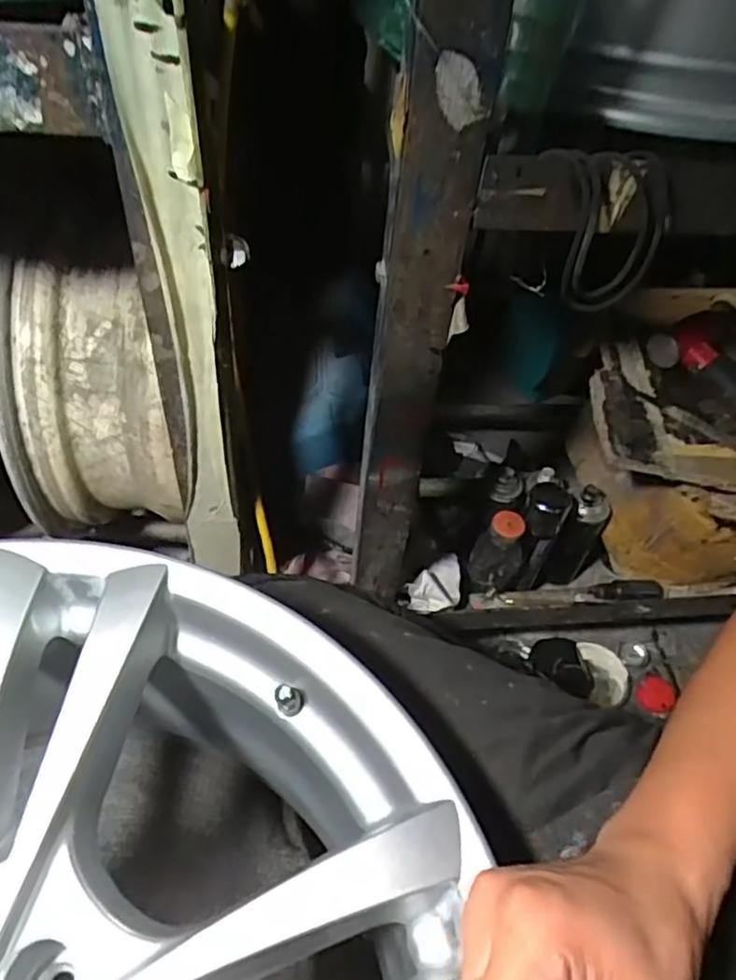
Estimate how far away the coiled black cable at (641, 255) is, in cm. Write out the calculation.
Endpoints: (600, 152), (600, 312)
Real size ≈ 10.0 cm
Size in pixels = 312 - 152 = 160 px
Focal length ≈ 680 px
Depth = focal length · real size / size in pixels = 680 · 10.0 / 160 = 42.5 cm
